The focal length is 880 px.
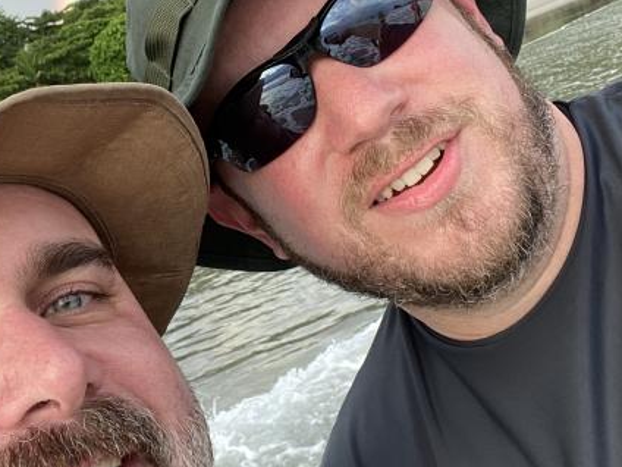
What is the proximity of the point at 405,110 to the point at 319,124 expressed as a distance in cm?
21

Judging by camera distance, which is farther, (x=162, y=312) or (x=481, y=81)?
(x=162, y=312)

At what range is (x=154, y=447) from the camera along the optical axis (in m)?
1.72

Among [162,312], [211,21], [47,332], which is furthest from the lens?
[162,312]

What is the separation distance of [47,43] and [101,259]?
49.6 m

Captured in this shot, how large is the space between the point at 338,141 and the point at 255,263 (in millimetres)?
753

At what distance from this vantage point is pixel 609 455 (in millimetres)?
1818

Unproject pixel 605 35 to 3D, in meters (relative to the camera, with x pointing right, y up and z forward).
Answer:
(6.00, 4.08, 18.49)

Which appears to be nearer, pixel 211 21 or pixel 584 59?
pixel 211 21

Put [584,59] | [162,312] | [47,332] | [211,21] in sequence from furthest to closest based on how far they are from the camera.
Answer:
[584,59], [162,312], [211,21], [47,332]

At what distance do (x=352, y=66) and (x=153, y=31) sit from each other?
546mm

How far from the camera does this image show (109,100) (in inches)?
74.3

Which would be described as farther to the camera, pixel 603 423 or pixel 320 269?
pixel 320 269

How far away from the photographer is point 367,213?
82.8 inches

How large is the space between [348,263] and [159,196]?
51 centimetres

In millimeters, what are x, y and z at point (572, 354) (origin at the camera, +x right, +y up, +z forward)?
(543, -250, 1921)

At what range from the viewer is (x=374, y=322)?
23.9 feet

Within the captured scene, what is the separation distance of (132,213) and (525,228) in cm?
97

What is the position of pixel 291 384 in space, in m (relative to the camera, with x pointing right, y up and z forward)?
(-0.17, -1.16, 6.92)

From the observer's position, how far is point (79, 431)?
1598 mm

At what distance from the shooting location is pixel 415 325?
2.22 m

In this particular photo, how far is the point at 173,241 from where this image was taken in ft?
7.86

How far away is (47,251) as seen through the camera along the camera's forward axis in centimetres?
186
